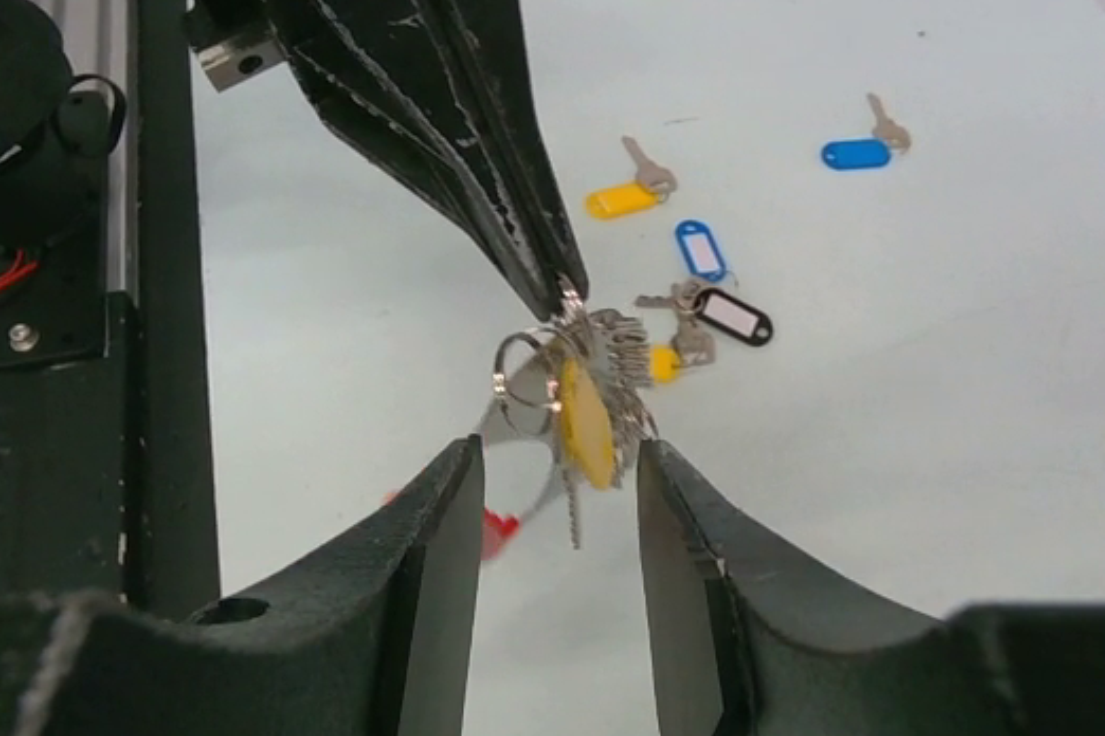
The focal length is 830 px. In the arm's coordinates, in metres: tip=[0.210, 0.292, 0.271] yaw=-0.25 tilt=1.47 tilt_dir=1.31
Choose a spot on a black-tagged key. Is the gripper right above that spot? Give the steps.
Black-tagged key: at (722, 314)
Going straight down, the gripper lands at: (516, 721)
Gap right in the picture ≈ 0.109 m
Gap up in the picture ≈ 0.215 m
Picture right, in the arm's axes = (cos(yaw), sin(yaw)) = (cos(-0.25), sin(-0.25)) = (0.969, -0.247)
Picture up, in the arm's axes = (-sin(yaw), cos(yaw)) = (0.247, 0.969)
Move = gap right × picture right + gap up × picture up = 0.109 × (0.969, -0.247) + 0.215 × (0.247, 0.969) = (0.159, 0.181) m
New position = tip + move = (0.210, 0.292) + (0.159, 0.181) = (0.369, 0.473) m
Distance to move = √(0.159² + 0.181²) = 0.241 m
Lined up (within 0.02 m)? 0.241 ≥ 0.02, so no
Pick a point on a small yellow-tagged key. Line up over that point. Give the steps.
Small yellow-tagged key: at (621, 199)
Going straight down, the gripper lands at: (516, 721)
Gap right in the picture ≈ 0.055 m
Gap up in the picture ≈ 0.300 m
Picture right, in the arm's axes = (cos(yaw), sin(yaw)) = (cos(-0.25), sin(-0.25)) = (0.969, -0.247)
Picture up, in the arm's axes = (-sin(yaw), cos(yaw)) = (0.247, 0.969)
Move = gap right × picture right + gap up × picture up = 0.055 × (0.969, -0.247) + 0.300 × (0.247, 0.969) = (0.127, 0.277) m
New position = tip + move = (0.210, 0.292) + (0.127, 0.277) = (0.337, 0.569) m
Distance to move = √(0.127² + 0.277²) = 0.305 m
Lined up before moving (within 0.02 m)? 0.305 ≥ 0.02, so no
